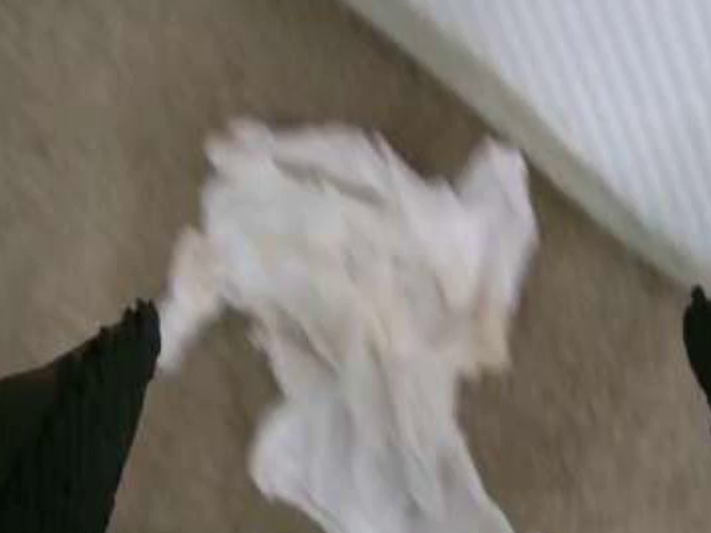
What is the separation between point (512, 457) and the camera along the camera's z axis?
17.2cm

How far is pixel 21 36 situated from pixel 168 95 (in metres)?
0.039

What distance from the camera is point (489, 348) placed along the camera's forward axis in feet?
0.552

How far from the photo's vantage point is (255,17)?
0.164 meters

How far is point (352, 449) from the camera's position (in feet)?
0.559

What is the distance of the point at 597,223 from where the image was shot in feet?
0.539

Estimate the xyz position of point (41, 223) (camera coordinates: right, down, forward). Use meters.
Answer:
(-0.084, -0.008, 0.175)

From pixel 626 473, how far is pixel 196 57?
0.140m

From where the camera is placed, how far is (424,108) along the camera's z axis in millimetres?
165

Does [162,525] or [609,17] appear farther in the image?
[162,525]

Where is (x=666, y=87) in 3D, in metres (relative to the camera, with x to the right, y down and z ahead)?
(0.071, -0.031, 0.147)

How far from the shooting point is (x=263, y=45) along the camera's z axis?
16.5cm

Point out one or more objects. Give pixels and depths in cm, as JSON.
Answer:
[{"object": "tissue", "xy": [360, 343], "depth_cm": 17.0}]

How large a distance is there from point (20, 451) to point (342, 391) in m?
0.100

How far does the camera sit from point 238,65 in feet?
0.545

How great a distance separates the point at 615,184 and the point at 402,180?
0.052m
